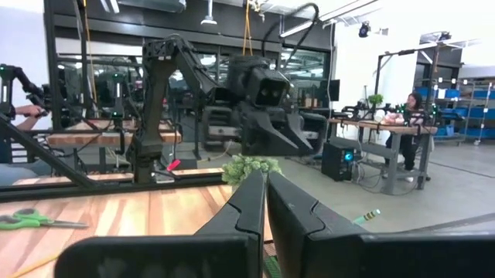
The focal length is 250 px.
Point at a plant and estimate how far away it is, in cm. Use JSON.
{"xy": [237, 169], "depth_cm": 59.5}
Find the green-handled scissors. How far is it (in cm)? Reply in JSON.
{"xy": [26, 218], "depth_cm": 51.0}
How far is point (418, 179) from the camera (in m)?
3.277
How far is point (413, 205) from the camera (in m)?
2.753
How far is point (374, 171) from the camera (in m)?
3.745
